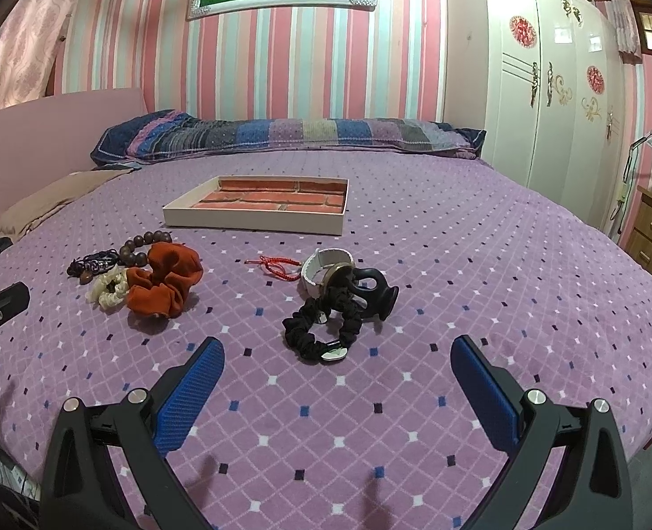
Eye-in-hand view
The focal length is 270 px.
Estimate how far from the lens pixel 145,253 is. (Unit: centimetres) 36.3 cm
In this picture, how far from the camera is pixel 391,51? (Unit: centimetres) 143.3 cm
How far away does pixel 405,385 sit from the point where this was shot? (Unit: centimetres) 19.3 cm
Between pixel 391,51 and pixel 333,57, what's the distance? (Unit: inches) 16.1 in
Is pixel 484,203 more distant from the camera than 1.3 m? no
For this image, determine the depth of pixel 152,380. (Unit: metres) 0.181 m
